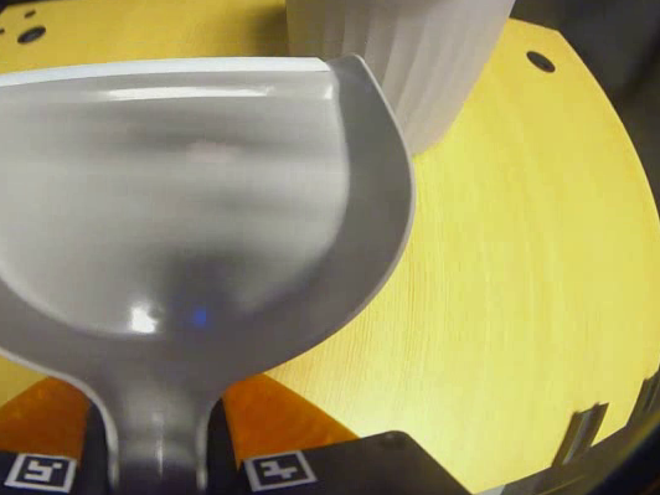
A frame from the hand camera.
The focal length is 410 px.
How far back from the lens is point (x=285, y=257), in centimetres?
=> roughly 16.6 cm
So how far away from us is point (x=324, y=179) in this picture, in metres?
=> roughly 0.176 m
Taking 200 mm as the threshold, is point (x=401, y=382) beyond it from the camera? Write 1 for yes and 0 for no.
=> 1
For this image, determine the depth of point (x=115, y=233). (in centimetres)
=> roughly 14.6 cm
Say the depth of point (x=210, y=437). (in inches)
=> roughly 3.7 in
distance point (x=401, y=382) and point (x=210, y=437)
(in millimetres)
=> roughly 176 mm
